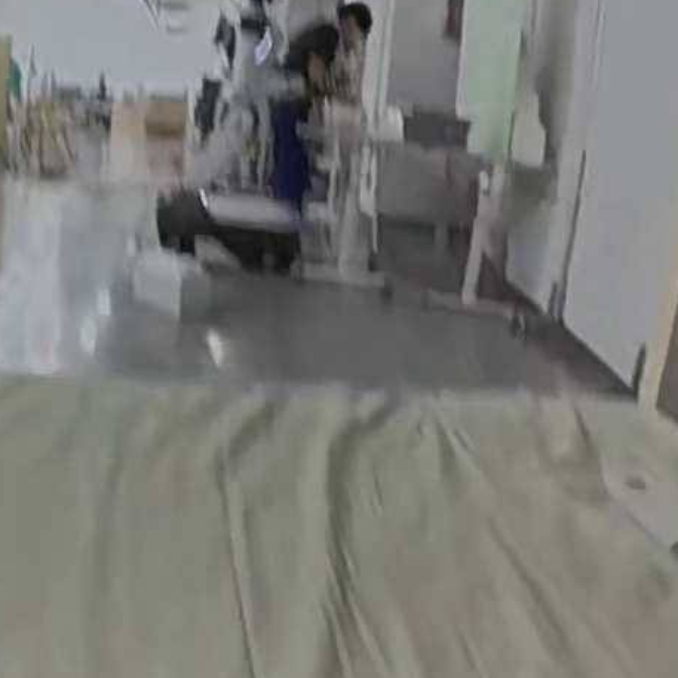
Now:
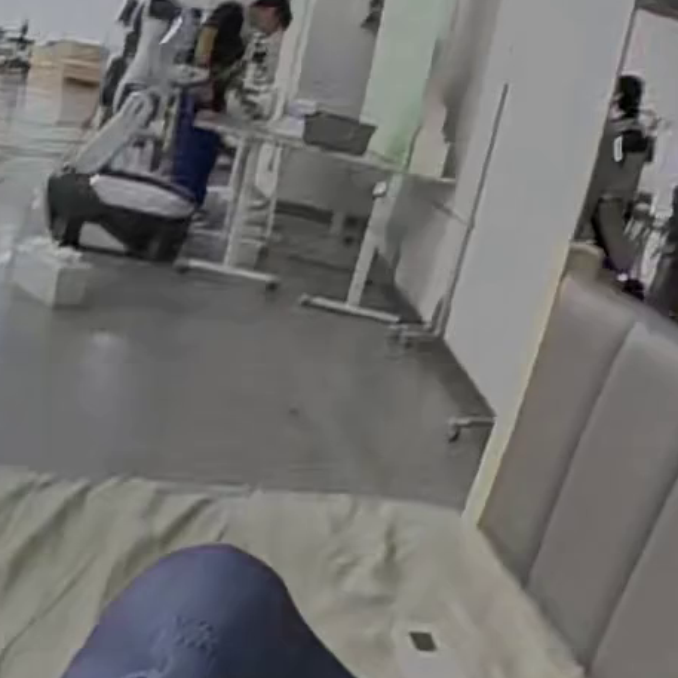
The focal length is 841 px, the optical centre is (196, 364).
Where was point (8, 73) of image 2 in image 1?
[91, 127]
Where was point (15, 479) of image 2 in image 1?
[212, 388]
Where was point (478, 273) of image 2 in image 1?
[589, 250]
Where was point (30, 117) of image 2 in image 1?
[118, 166]
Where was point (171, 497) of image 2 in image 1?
[366, 394]
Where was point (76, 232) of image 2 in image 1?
[190, 245]
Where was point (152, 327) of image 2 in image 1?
[276, 332]
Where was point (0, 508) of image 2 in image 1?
[207, 405]
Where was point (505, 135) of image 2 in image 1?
[599, 112]
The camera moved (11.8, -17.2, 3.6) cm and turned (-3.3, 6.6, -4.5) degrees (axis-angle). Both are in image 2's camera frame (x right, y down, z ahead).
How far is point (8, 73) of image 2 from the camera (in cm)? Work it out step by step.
In image 1: (91, 127)
Lens distortion: too large to triangulate
Estimated depth ≈ 664.7 cm
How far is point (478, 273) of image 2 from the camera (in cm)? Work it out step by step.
In image 1: (589, 250)
Lens distortion: too large to triangulate
Estimated depth ≈ 323.4 cm
